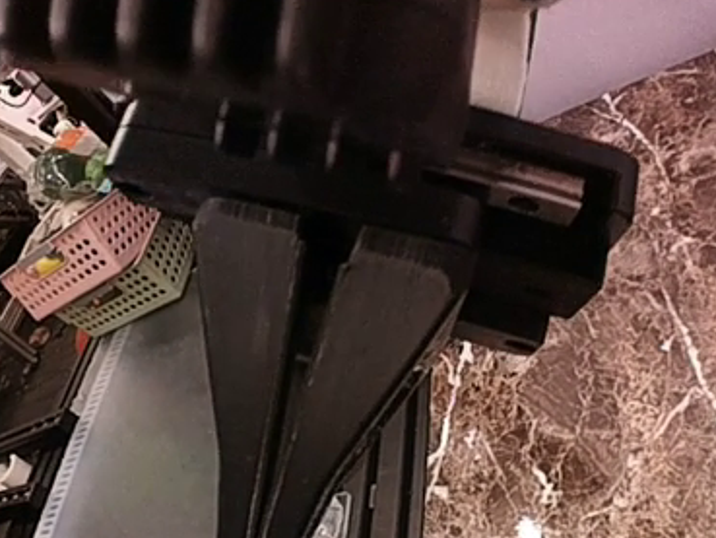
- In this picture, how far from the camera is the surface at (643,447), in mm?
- Roughly 349 mm.
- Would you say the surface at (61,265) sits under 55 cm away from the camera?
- nope
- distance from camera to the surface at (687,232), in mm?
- It's about 435 mm away.
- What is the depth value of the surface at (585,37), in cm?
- The camera is 60.5 cm from the surface at (585,37).
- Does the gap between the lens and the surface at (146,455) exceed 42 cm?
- yep
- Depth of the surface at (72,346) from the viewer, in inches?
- It's about 118.6 in away.
